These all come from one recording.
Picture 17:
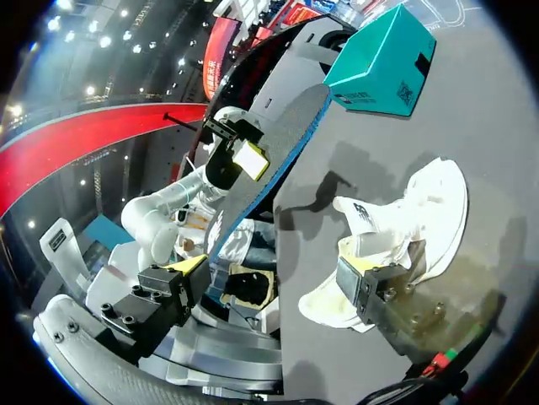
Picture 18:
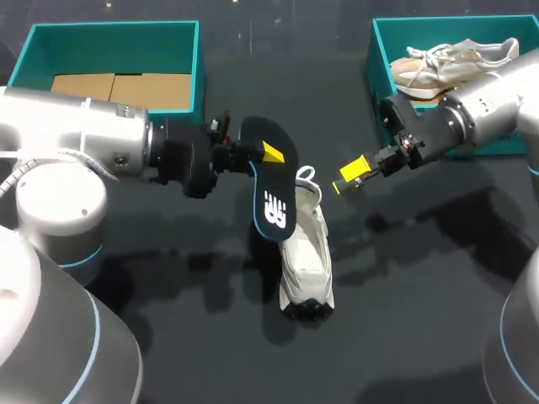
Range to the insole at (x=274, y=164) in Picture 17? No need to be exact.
About 15 centimetres.
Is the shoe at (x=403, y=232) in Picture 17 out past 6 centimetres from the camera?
Yes.
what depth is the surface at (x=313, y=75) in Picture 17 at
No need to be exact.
About 215 centimetres.
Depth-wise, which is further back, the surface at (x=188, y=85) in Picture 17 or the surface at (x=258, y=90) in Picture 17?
The surface at (x=188, y=85) in Picture 17.
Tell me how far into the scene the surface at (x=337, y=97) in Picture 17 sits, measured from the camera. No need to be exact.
About 53 centimetres.
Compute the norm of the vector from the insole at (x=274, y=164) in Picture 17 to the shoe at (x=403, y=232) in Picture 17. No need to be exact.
About 14 centimetres.
